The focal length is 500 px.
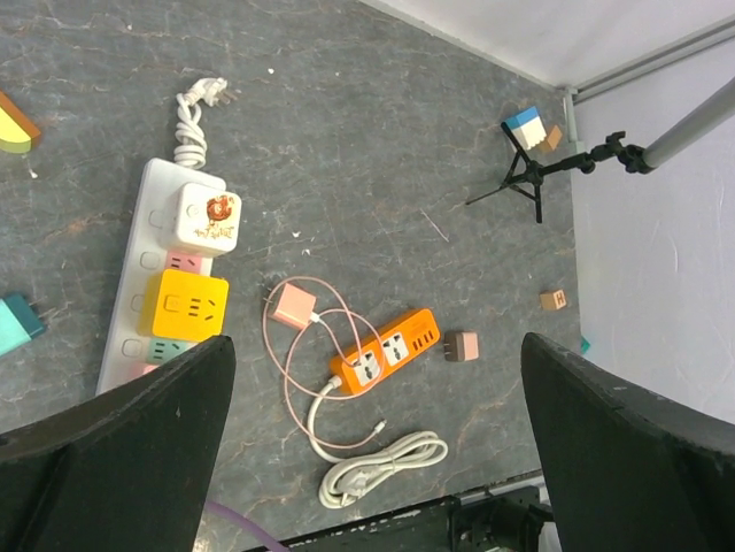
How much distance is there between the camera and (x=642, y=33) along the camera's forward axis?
83.3 cm

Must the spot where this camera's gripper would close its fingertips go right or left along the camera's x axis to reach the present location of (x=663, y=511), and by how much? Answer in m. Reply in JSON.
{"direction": "right", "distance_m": 0.041}

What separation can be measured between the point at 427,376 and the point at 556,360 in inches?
23.73

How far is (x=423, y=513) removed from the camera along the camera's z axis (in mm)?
671

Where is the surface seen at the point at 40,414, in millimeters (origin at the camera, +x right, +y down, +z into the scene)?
(-288, 122, 444)

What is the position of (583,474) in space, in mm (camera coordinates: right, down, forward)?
(44, 41, 100)

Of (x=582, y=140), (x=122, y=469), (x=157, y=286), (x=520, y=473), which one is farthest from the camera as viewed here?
(x=582, y=140)

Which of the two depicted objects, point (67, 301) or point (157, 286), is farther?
point (67, 301)

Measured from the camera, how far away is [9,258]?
44.3 cm

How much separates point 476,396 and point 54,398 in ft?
1.79

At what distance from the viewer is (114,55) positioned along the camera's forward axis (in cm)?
51.0

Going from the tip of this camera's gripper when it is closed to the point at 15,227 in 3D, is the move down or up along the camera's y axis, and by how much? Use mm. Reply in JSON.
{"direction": "up", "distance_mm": 62}

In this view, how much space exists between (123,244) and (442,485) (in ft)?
1.70

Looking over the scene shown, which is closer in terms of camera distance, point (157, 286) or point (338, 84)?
point (157, 286)

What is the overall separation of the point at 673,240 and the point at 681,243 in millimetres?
14

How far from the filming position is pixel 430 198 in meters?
0.74

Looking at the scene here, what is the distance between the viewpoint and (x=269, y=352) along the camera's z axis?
57.0 cm

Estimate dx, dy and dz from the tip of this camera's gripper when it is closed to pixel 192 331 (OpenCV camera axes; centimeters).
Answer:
(-15.5, 3.0, 28.9)

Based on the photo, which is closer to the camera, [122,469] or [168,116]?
[122,469]

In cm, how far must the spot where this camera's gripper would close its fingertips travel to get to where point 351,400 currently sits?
49.8

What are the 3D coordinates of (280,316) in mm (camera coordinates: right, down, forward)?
(-96, 46, 558)

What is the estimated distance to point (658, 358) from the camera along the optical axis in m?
0.86

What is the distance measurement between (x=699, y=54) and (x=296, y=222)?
0.76m

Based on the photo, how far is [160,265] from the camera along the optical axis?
485 mm

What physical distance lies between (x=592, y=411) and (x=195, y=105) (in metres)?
0.54

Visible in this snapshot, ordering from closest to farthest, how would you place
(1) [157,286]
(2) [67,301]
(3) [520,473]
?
(1) [157,286] < (2) [67,301] < (3) [520,473]

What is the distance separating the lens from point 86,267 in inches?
18.73
